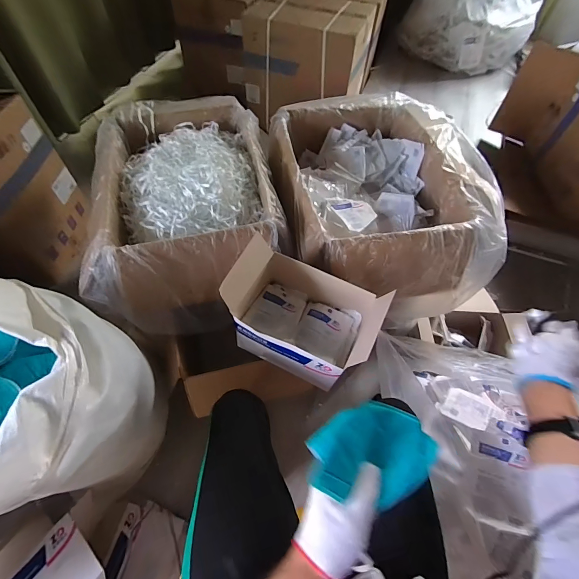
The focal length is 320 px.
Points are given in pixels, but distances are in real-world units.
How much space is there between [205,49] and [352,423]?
229.0cm

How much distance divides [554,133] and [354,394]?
1548 millimetres

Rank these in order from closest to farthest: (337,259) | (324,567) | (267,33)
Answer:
(324,567) → (337,259) → (267,33)

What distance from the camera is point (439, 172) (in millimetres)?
1017

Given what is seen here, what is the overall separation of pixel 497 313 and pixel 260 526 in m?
1.103

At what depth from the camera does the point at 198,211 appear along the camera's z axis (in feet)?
2.834

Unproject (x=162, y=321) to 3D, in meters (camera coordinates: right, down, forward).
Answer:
(-0.335, 0.085, 0.846)

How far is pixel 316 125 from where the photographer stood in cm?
115.7

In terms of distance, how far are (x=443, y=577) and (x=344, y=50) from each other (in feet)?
6.129

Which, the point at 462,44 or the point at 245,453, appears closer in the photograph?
the point at 245,453

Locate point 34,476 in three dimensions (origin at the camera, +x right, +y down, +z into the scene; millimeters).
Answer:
(-341, 251, 419)

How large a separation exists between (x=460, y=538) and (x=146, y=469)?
86.9 centimetres

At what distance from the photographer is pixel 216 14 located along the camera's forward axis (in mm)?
1783

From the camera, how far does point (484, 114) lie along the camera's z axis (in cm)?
204.8

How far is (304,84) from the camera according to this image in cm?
168.5

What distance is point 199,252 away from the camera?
0.801m

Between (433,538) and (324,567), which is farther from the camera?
(433,538)

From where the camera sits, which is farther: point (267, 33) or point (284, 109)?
point (267, 33)

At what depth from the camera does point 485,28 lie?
206.4 cm

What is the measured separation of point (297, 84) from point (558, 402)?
1.771 meters

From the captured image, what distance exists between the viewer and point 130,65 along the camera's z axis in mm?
2145

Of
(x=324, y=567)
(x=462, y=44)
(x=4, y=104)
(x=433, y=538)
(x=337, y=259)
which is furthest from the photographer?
(x=462, y=44)

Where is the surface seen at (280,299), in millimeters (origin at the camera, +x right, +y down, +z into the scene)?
(-25, 28, 850)
